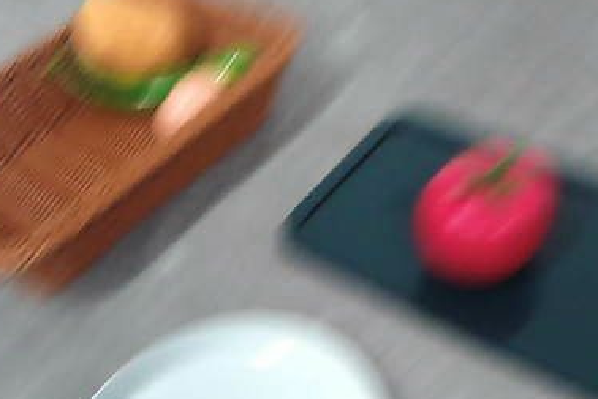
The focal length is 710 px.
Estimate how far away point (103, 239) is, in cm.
50.7
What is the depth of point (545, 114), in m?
0.572
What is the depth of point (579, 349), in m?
0.423
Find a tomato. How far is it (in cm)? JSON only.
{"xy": [484, 212], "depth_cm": 41.5}
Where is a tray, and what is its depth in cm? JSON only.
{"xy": [21, 181], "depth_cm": 57.2}
